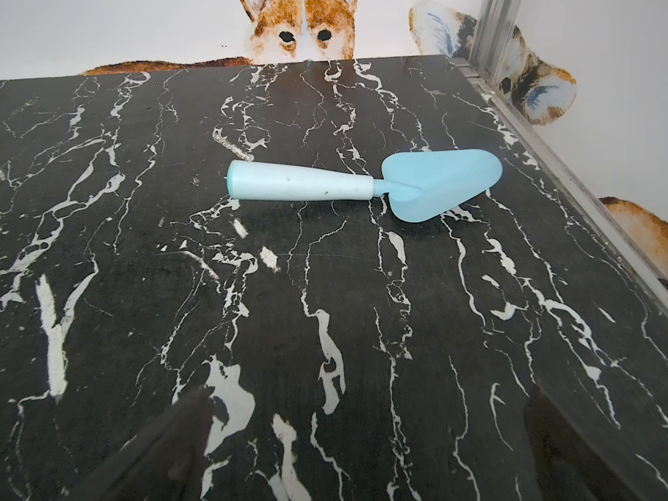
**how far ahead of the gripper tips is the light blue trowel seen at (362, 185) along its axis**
16.0 cm.

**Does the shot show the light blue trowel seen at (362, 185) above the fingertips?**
Yes.

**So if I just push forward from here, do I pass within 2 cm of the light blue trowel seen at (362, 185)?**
Yes.

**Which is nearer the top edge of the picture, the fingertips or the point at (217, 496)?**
The fingertips.

